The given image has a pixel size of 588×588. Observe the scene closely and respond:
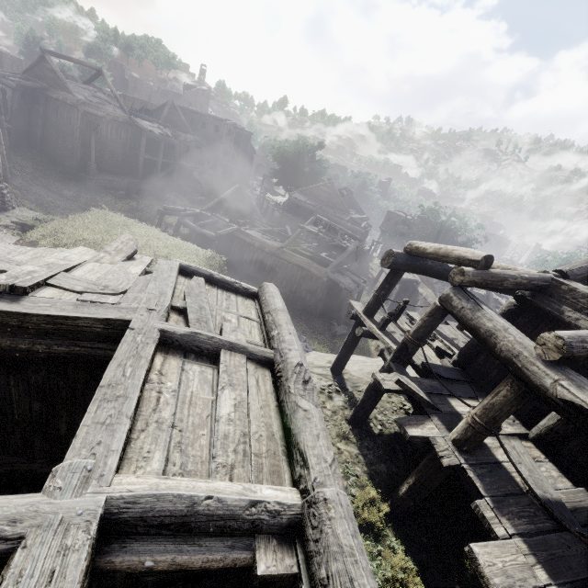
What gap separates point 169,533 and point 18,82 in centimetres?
3842

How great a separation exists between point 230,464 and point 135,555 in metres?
1.01

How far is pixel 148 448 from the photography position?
2760 mm

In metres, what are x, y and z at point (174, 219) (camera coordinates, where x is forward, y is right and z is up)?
(31.28, -12.76, 7.97)

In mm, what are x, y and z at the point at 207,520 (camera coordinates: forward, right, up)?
(2457, -726, -1893)

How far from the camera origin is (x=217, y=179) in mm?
44031

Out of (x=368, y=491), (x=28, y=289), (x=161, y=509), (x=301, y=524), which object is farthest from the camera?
(x=368, y=491)

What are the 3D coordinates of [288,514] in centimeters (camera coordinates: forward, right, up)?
(278, -5, -208)

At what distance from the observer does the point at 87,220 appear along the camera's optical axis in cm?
1617

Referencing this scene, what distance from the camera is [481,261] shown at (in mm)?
6000

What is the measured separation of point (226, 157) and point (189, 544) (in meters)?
48.2

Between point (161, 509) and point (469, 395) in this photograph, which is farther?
point (469, 395)

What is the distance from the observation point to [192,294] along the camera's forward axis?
507 centimetres

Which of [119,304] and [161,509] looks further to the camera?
[119,304]

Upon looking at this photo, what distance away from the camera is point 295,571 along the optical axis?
2.54m

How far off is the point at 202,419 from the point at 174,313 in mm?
1970

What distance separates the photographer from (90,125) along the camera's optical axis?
26062 mm

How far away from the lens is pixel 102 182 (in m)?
28.3

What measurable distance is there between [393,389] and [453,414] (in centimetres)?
129

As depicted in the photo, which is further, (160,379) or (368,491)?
(368,491)

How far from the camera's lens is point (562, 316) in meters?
6.05

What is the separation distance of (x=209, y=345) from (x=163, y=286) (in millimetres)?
1495

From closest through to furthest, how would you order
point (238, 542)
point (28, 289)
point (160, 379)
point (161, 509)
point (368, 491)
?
point (161, 509)
point (238, 542)
point (160, 379)
point (28, 289)
point (368, 491)
